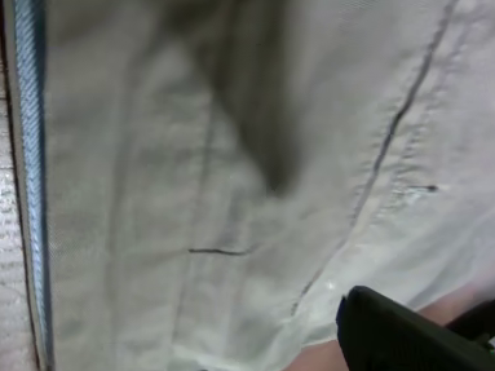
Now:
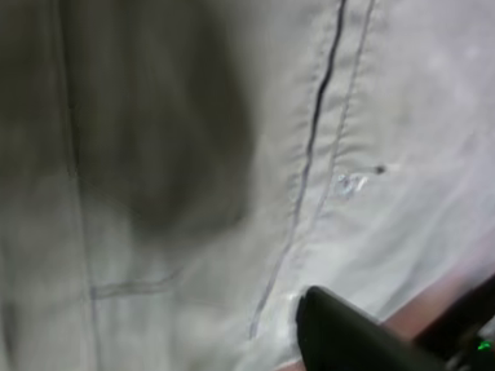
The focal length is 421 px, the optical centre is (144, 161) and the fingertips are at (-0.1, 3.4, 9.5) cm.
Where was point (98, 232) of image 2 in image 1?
[206, 209]
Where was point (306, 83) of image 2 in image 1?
[386, 112]
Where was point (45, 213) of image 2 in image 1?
[172, 192]
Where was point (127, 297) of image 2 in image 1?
[214, 255]
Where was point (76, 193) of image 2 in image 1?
[198, 181]
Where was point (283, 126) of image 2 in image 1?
[359, 144]
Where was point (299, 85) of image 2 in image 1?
[379, 113]
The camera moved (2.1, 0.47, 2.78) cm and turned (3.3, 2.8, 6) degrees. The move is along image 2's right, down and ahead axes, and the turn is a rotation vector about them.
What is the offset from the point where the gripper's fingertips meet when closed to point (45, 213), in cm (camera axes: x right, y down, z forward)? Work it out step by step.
Same point in image 1: (172, 192)
Lens distortion: small
Without the rotation = (172, 192) rotated by (-3.3, -2.8, -6) degrees = (156, 214)
Shift in x = 156 − 45 = 111 px
Pixels from centre = 156 − 144 = 12 px
Depth = (focal length × move right − pixels from centre × move ahead) / shift = (421 × 2.1 − 12 × 2.78) / 111 = (884.1 − 33.36) / 111 = 850.74 / 111 = 7.7 cm
Right of the camera = (x − centre x) × depth / focal length = (45 − 144) × 7.7 / 421 = -1.8 cm
Down from the camera = (y − centre y) × depth / focal length = (213 − 161) × 7.7 / 421 = 1.0 cm
Offset = (right, down, depth) − fingertips = (-1.8, 1.0, 7.7) − (-0.1, 3.4, 9.5) = (-1.7, -2.4, -1.8) cm
Between the fingers? no
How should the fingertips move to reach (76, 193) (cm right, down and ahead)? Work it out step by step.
Same point in image 1: (198, 181)
Lens distortion: small
Without the rotation = (198, 181) rotated by (-3.3, -2.8, -6) degrees = (180, 201)
Shift in x = 180 − 76 = 104 px
Pixels from centre = 180 − 144 = 36 px
Depth = (focal length × move right − pixels from centre × move ahead) / shift = (421 × 2.1 − 36 × 2.78) / 104 = (884.1 − 100.08) / 104 = 784.02 / 104 = 7.5 cm
Right of the camera = (x − centre x) × depth / focal length = (76 − 144) × 7.5 / 421 = -1.2 cm
Down from the camera = (y − centre y) × depth / focal length = (193 − 161) × 7.5 / 421 = 0.6 cm
Offset = (right, down, depth) − fingertips = (-1.2, 0.6, 7.5) − (-0.1, 3.4, 9.5) = (-1.1, -2.8, -2.0) cm
Between the fingers? no
